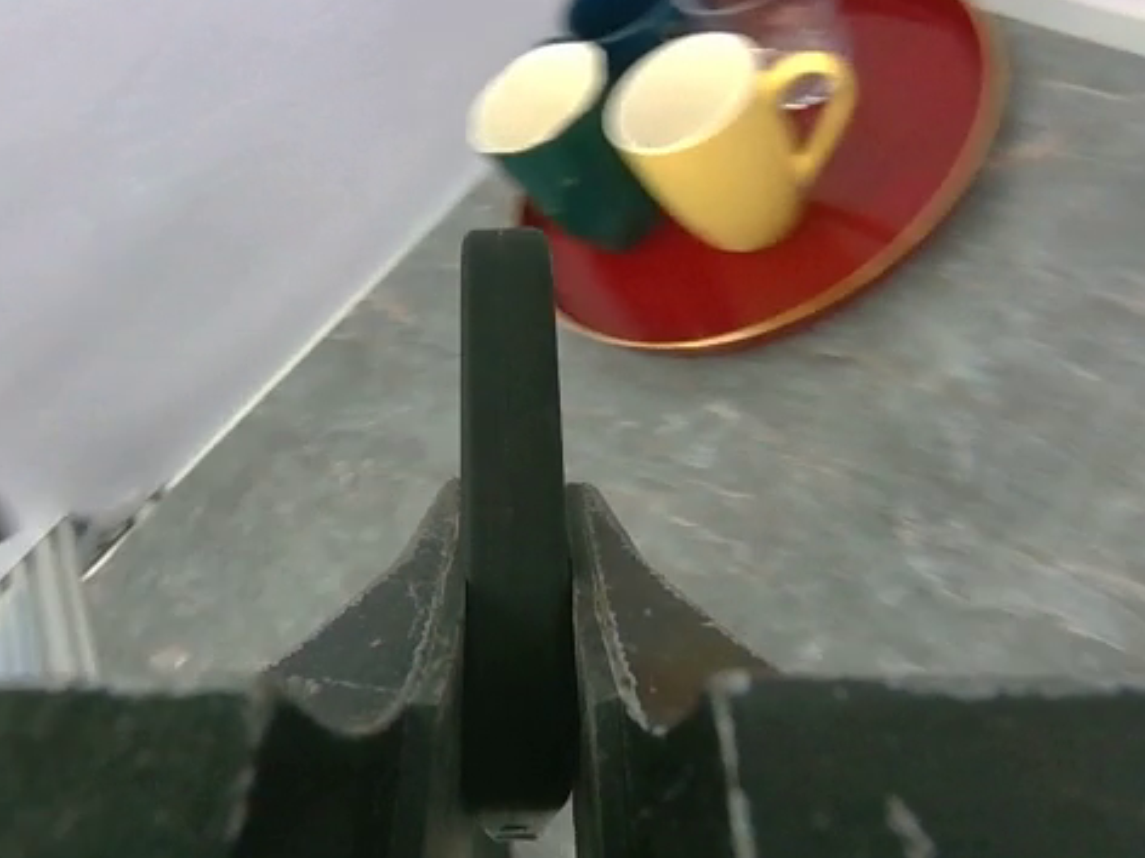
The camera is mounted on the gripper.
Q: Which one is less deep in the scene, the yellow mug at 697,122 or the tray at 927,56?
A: yellow mug
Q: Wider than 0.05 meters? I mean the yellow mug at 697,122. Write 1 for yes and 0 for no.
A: 1
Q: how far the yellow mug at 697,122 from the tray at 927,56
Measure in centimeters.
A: 17.5
